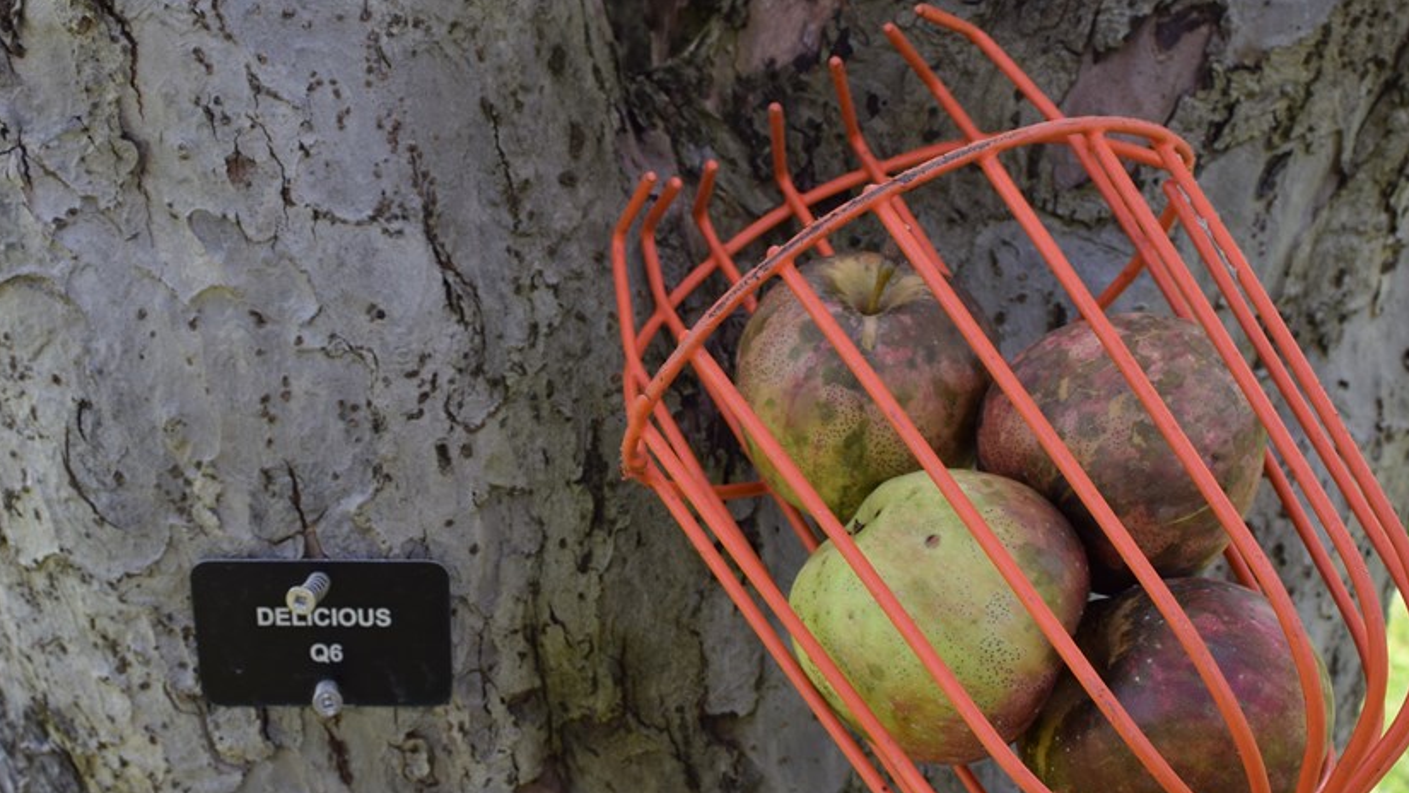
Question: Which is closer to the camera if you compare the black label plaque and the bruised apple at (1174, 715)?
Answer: The bruised apple

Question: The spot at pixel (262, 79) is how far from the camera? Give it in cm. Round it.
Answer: Roughly 49cm

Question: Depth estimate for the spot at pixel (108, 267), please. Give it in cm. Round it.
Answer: Roughly 50cm

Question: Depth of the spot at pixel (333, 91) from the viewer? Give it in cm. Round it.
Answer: Roughly 49cm

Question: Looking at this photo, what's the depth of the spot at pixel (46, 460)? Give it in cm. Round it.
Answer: Roughly 51cm

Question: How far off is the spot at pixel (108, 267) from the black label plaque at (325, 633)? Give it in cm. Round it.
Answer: Roughly 12cm

